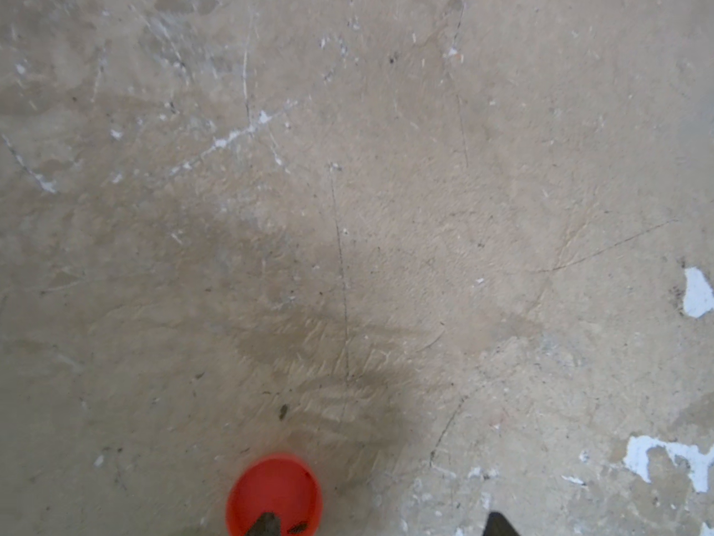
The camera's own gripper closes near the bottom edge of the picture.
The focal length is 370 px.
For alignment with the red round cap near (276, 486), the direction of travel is left.
